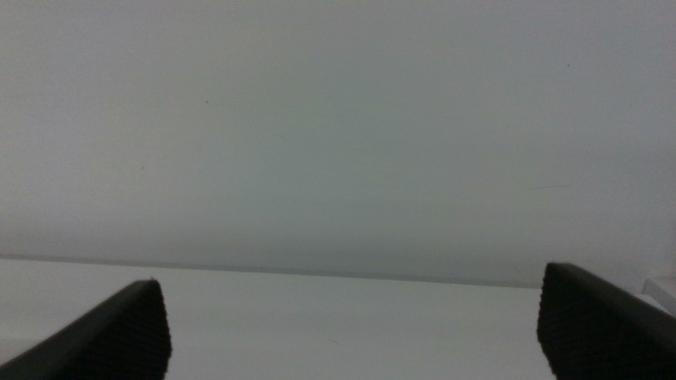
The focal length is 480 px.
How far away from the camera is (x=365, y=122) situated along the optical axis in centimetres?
64.8

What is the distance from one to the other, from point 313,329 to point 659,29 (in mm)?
569

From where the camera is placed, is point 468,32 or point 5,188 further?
point 5,188

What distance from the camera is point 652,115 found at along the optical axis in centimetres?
64.1

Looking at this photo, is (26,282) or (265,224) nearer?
(26,282)

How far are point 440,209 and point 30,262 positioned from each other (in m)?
0.558

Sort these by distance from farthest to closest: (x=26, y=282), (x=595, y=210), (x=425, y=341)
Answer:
1. (x=595, y=210)
2. (x=26, y=282)
3. (x=425, y=341)

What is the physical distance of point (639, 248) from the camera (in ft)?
2.276

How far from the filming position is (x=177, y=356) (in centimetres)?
45.6

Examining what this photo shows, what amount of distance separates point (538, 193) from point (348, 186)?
0.267m

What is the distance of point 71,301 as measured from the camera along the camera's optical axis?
1.788 feet

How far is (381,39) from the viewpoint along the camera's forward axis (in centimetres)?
61.6

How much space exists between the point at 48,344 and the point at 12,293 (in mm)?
569

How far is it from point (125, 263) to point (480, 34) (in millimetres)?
591

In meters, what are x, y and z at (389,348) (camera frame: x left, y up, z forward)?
(-0.052, -0.165, 0.494)

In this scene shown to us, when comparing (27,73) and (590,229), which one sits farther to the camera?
(590,229)

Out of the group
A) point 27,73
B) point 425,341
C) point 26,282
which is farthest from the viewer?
point 27,73

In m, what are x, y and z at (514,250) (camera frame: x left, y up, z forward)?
(-0.257, -0.090, 0.698)

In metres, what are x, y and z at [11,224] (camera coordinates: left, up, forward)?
(0.470, -0.051, 0.689)

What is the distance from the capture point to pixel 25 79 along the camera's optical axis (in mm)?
632

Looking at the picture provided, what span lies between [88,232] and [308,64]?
400mm

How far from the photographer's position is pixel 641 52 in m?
0.616

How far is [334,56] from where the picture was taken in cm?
62.3
